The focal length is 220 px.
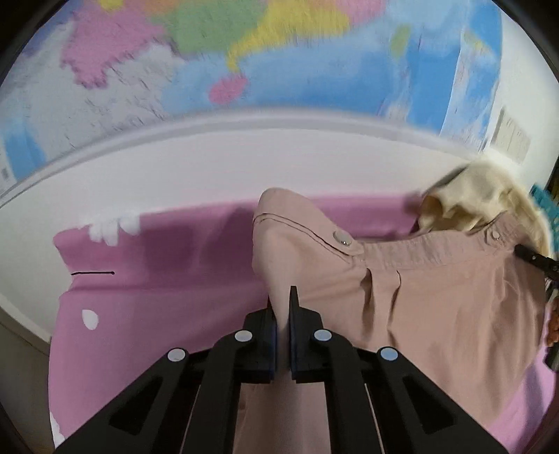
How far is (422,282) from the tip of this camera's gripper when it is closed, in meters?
0.13

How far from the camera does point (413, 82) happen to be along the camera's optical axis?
0.15 m

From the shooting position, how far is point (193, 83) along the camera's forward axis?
136 mm

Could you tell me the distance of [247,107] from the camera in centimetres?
16.5

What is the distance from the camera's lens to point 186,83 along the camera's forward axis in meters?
0.13

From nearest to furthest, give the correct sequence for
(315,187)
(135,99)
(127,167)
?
(135,99)
(127,167)
(315,187)

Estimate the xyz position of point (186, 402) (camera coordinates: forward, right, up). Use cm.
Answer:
(5.3, -3.3, -5.6)

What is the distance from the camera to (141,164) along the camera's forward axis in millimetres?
178

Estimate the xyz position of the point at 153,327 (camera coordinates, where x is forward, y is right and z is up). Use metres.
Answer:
(0.179, -0.130, -0.089)

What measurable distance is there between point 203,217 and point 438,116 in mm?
321

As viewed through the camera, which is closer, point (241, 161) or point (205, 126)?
point (205, 126)

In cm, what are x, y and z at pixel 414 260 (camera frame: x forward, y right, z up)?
(17.0, 12.4, -1.9)

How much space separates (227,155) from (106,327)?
234 millimetres

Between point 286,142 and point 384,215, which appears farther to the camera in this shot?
point 384,215

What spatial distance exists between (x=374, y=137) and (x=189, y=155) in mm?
199

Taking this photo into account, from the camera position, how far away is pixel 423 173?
0.25 metres

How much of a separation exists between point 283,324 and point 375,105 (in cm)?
22.0

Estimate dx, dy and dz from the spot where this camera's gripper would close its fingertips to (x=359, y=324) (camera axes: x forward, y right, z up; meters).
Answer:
(0.004, 0.055, -0.024)

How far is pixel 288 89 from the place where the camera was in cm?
15.8

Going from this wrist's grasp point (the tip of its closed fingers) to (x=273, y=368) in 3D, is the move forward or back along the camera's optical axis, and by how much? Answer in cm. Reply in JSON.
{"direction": "back", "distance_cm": 6.4}

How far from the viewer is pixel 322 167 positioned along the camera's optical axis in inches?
8.93

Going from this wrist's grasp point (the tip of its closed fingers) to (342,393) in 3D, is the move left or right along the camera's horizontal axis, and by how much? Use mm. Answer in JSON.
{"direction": "right", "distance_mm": 18}

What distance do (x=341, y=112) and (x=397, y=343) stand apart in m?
0.21

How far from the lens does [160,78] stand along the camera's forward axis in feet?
0.40

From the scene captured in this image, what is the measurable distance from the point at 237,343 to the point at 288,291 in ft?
0.14

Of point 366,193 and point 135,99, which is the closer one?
point 135,99

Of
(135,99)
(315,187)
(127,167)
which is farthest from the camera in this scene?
(315,187)
